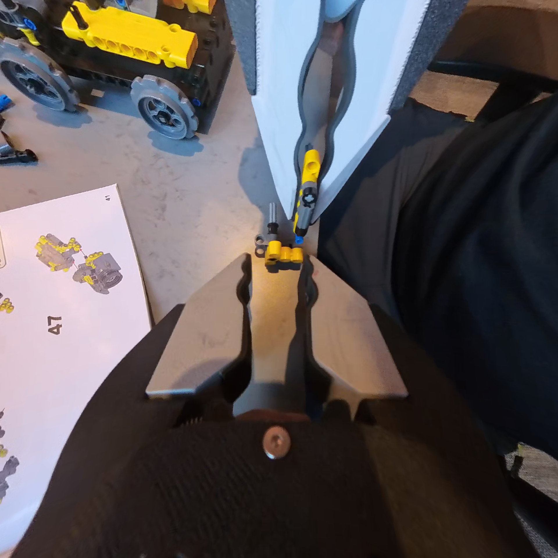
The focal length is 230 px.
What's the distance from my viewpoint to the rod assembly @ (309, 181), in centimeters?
11.5 centimeters
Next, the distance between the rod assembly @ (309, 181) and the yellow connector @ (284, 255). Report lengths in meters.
0.045 meters
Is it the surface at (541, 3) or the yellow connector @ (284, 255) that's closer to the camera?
the yellow connector @ (284, 255)
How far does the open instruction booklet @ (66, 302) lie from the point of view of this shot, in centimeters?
13.8 centimeters
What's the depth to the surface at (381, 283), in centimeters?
28.0 centimeters
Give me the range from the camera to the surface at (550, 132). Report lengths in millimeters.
160 millimeters
